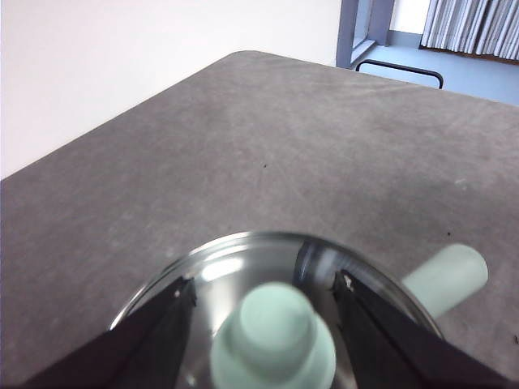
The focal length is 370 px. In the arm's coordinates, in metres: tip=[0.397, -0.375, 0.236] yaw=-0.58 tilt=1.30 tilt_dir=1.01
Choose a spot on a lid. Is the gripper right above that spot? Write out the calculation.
Lid: pixel (272, 325)
Spot straight below the gripper: (268, 296)
Gap right in the image ≈ 0.001 m
Gap up in the image ≈ -0.011 m
Image right, in the arm's axes = (cos(yaw), sin(yaw)) = (cos(-0.58), sin(-0.58)) = (0.836, -0.548)
Image up, in the arm's axes = (-sin(yaw), cos(yaw)) = (0.548, 0.836)
Move = gap right × image right + gap up × image up = 0.001 × (0.836, -0.548) + (-0.011) × (0.548, 0.836) = (-0.005, -0.010) m
Target = tip + move = (0.397, -0.375) + (-0.005, -0.010) = (0.392, -0.385) m
Distance to move = √((-0.005)² + (-0.010)²) = 0.011 m
Lined up (within 0.02 m)? 0.011 < 0.02, so yes
